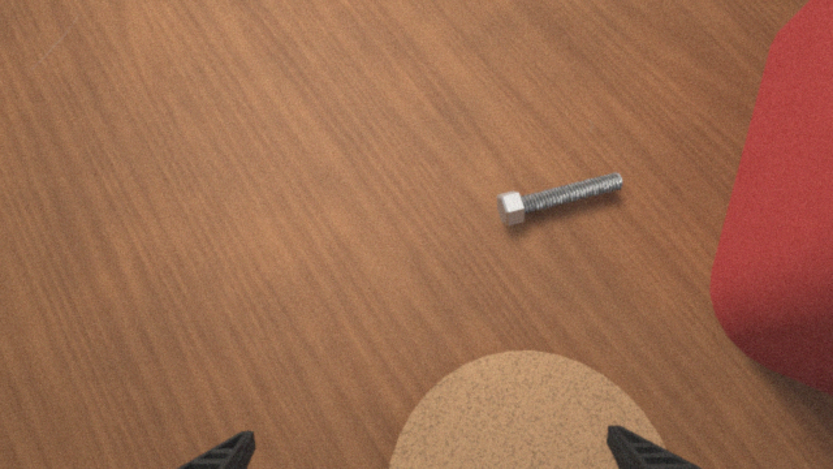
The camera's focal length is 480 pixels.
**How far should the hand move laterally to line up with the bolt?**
55 mm right

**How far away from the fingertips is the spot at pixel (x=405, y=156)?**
120 mm

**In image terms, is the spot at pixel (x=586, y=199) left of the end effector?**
nope

